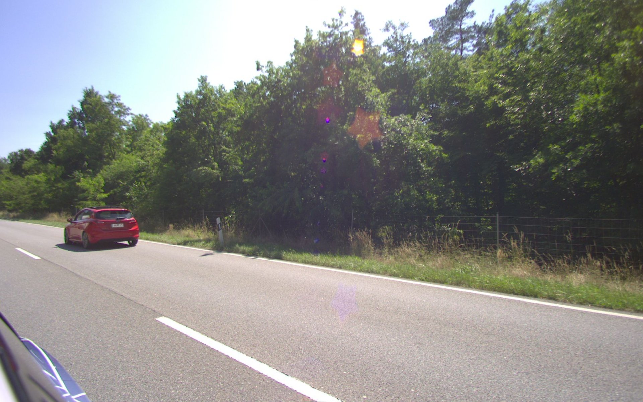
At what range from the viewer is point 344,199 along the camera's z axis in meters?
13.6

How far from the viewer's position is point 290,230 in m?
17.5

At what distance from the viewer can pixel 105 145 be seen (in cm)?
5639

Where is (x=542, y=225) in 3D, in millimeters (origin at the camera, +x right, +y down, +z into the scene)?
(8366, 920, 12378)

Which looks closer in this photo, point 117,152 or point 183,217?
point 183,217

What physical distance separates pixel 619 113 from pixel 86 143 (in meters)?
56.6

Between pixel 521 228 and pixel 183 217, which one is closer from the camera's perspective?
pixel 521 228

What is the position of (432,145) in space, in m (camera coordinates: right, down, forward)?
(4.71, -2.12, 13.54)

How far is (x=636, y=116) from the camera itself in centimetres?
779

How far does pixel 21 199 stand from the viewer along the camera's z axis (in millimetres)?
54264

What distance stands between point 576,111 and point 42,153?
92412 millimetres

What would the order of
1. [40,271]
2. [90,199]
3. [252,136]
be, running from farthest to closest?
1. [90,199]
2. [252,136]
3. [40,271]

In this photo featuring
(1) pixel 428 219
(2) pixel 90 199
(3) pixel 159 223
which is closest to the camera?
(3) pixel 159 223

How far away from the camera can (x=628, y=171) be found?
9643 millimetres

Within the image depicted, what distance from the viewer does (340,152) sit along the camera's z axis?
13.1m

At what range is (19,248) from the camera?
12.4 metres

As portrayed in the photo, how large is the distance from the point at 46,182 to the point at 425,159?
4770 cm

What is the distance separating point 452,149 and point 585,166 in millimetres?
5812

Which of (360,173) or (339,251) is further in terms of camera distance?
(360,173)

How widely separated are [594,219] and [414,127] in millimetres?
7164

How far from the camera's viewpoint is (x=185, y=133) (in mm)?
26638

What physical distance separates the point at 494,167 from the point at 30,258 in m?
16.3

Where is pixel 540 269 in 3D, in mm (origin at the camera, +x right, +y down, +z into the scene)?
(4952, 1493, 7403)
